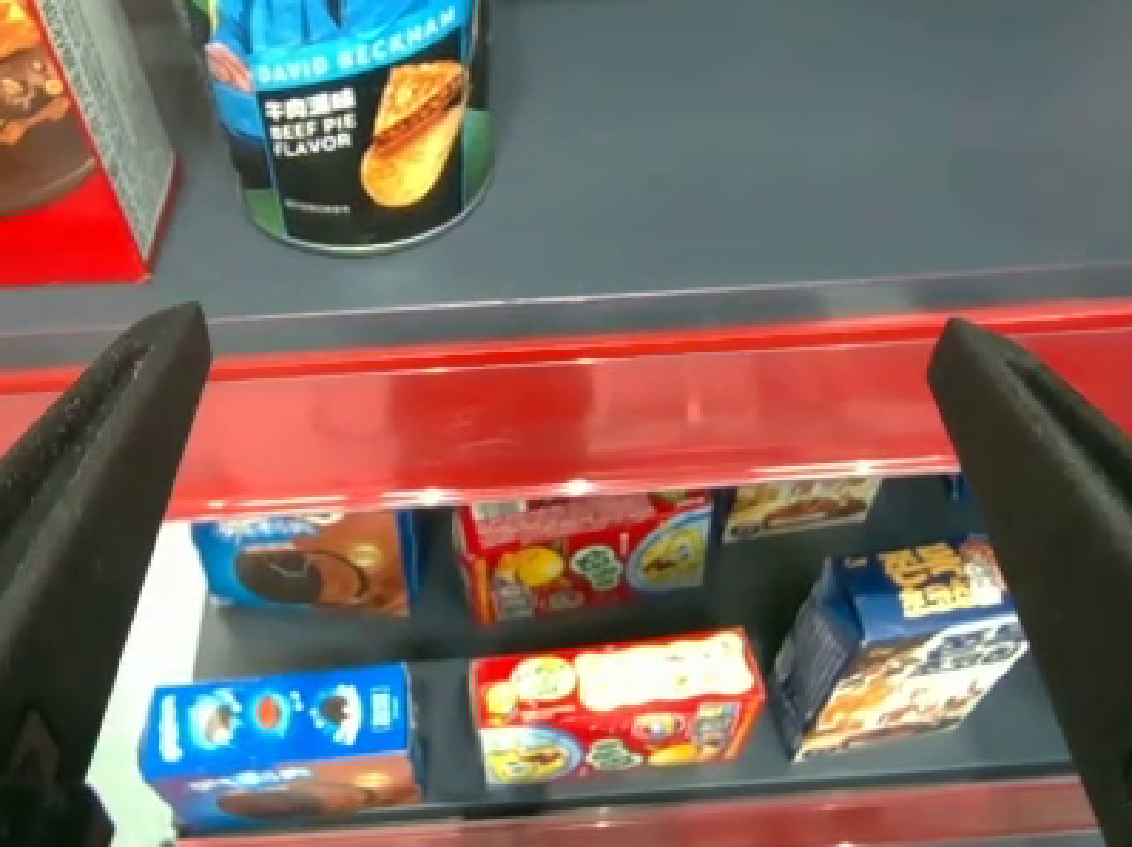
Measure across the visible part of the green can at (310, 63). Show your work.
Real size: about 6.1 cm
Edge pixels: (206, 63), (487, 63)
Size in the image = 487 - 206 = 281 px
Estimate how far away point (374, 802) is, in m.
0.510
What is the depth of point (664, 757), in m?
0.517
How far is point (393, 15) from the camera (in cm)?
18.7
